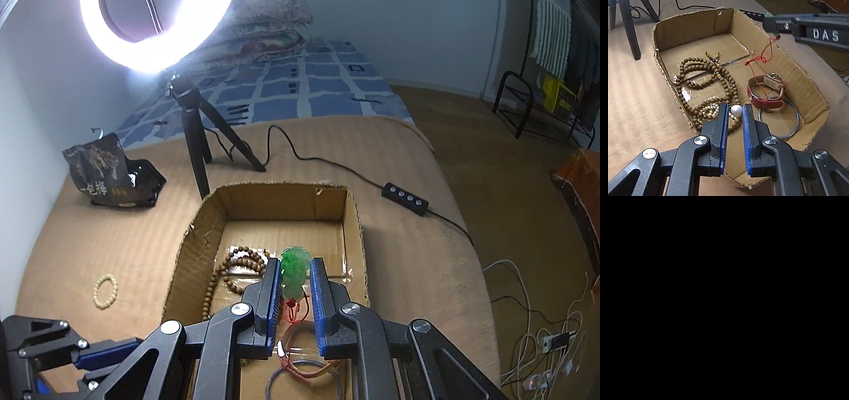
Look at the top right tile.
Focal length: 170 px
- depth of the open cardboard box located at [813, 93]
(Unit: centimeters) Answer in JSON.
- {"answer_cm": 22.6}
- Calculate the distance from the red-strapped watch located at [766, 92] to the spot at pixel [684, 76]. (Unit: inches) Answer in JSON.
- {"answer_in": 5.3}
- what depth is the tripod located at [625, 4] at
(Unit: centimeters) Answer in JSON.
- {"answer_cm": 20.5}
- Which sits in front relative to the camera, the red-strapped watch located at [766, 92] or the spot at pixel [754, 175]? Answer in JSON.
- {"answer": "spot at pixel [754, 175]"}
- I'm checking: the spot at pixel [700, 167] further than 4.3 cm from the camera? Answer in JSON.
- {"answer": true}
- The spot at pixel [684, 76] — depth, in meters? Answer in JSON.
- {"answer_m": 0.248}
